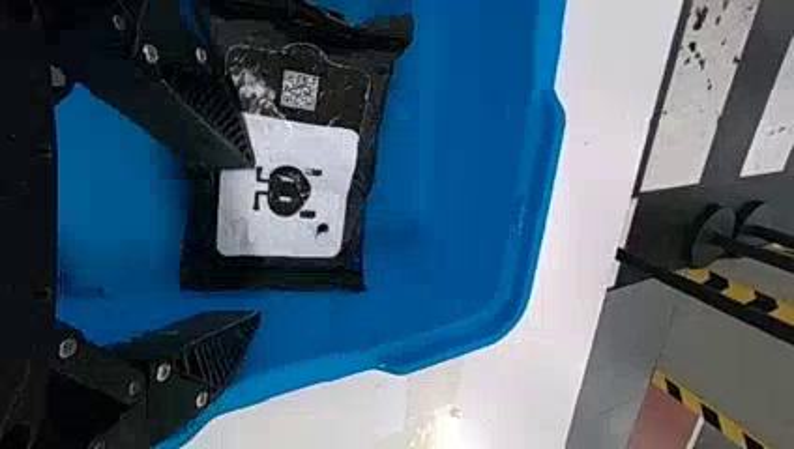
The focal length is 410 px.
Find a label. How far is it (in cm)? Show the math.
Pixel: (281, 201)
Endpoints: (274, 255), (295, 122)
Apparent size = √((295 − 274)² + (255 − 122)²) = 135 px
True size ≈ 6.5 cm
Depth = focal length × true size / apparent size = 410 × 6.5 / 135 = 19.7 cm
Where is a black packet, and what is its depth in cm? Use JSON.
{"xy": [274, 232], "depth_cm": 19.4}
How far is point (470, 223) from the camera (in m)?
0.21
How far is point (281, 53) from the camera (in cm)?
17.3
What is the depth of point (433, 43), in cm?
21.0
